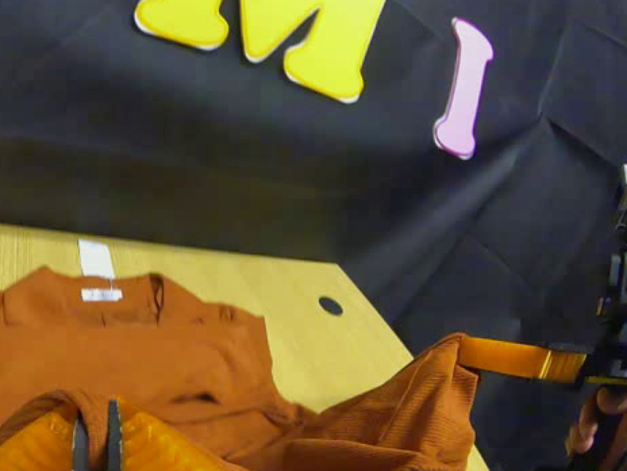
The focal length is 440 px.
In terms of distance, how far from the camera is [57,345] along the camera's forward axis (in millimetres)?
354

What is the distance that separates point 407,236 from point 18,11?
0.888m

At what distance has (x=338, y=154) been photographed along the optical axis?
2.248 feet

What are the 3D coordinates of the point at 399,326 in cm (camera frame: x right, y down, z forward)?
(24.6, 26.3, 113.4)

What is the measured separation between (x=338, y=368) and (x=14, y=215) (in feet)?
1.749

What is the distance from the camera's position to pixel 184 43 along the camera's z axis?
0.436m

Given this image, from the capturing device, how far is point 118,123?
0.452m

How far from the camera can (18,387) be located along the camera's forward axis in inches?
11.33

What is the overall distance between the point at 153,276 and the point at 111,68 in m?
0.308

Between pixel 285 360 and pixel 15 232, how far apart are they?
1.388ft

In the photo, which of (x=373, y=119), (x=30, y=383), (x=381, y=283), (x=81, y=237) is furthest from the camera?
(x=381, y=283)

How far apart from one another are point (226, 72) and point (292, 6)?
13.7 centimetres

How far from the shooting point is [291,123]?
600mm

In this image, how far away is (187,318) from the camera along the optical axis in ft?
1.700

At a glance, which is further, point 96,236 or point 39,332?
point 96,236

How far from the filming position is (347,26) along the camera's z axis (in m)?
0.553

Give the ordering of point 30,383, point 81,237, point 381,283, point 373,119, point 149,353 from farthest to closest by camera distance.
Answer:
1. point 381,283
2. point 373,119
3. point 81,237
4. point 149,353
5. point 30,383

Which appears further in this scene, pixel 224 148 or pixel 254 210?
pixel 254 210

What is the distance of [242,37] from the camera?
1.553 ft

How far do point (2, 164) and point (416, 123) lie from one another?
66.5cm

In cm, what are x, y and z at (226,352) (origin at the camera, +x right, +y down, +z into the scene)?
(-9.6, 15.7, 49.1)

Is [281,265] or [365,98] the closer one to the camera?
[365,98]

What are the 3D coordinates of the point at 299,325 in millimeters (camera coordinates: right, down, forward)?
(-16, 157, 676)
